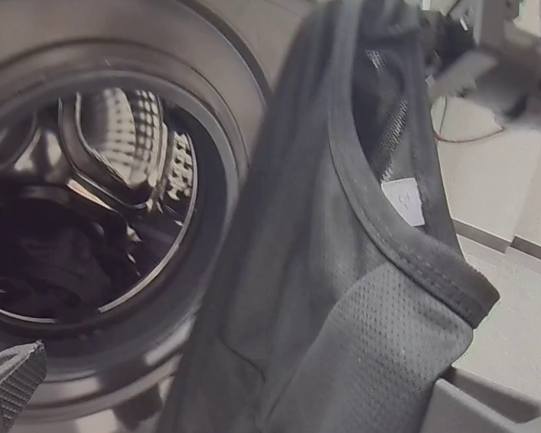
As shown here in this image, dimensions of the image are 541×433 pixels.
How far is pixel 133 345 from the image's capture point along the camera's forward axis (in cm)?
38.1

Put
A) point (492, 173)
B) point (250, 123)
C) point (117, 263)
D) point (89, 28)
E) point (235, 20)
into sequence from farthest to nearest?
point (492, 173) > point (117, 263) > point (250, 123) > point (235, 20) > point (89, 28)

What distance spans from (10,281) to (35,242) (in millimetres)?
57

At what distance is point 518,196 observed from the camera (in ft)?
6.315

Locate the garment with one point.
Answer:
[320, 303]

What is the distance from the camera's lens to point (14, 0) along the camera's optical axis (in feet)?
0.519

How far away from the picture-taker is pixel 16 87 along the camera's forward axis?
0.612ft

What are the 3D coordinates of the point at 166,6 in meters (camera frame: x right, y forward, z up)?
(-0.081, 0.243, 0.172)

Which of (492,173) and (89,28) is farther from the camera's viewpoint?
(492,173)

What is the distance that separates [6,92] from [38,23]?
0.177 ft

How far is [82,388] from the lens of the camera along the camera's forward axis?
0.336 metres

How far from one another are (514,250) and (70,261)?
2562 mm

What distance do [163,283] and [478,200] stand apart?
7.096 feet

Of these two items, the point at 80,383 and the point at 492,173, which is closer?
the point at 80,383

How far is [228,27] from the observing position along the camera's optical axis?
297 millimetres

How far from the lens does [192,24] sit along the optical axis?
10.58 inches

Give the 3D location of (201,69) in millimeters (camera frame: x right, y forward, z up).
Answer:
(-61, 297, 136)

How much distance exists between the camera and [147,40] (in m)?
0.246
